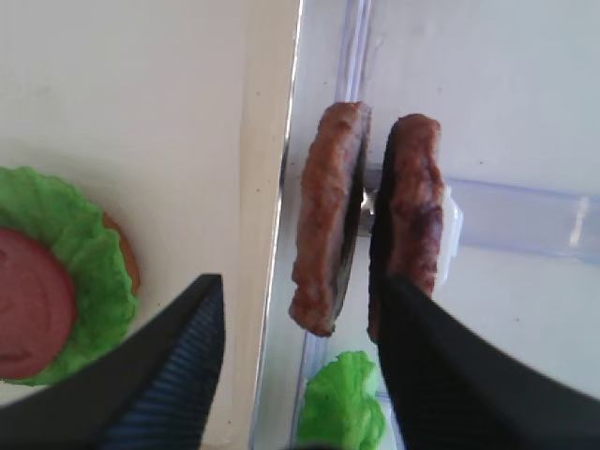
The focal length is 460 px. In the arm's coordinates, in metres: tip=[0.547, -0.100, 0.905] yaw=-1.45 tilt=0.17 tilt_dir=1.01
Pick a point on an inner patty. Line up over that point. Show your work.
Inner patty: at (328, 219)
Where the gripper would land: (311, 265)
Gap right in the image ≈ 0.005 m
Gap up in the image ≈ 0.017 m
Image right, in the arm's axes = (cos(yaw), sin(yaw)) = (cos(-1.45), sin(-1.45)) = (0.121, -0.993)
Image up, in the arm's axes = (-sin(yaw), cos(yaw)) = (0.993, 0.121)
Move = gap right × image right + gap up × image up = 0.005 × (0.121, -0.993) + 0.017 × (0.993, 0.121) = (0.017, -0.003) m
New position = tip + move = (0.547, -0.100) + (0.017, -0.003) = (0.564, -0.103) m
Distance to move = √(0.017² + (-0.003)²) = 0.017 m
Lined up already (within 0.02 m)? 0.017 < 0.02, so yes
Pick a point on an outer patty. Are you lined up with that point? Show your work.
Outer patty: at (412, 216)
Where the gripper would land: (311, 265)
Gap right in the image ≈ 0.031 m
Gap up in the image ≈ 0.019 m
Image right, in the arm's axes = (cos(yaw), sin(yaw)) = (cos(-1.45), sin(-1.45)) = (0.121, -0.993)
Image up, in the arm's axes = (-sin(yaw), cos(yaw)) = (0.993, 0.121)
Move = gap right × image right + gap up × image up = 0.031 × (0.121, -0.993) + 0.019 × (0.993, 0.121) = (0.023, -0.028) m
New position = tip + move = (0.547, -0.100) + (0.023, -0.028) = (0.570, -0.128) m
Distance to move = √(0.023² + (-0.028)²) = 0.036 m
Lined up (within 0.02 m)? 0.036 ≥ 0.02, so no
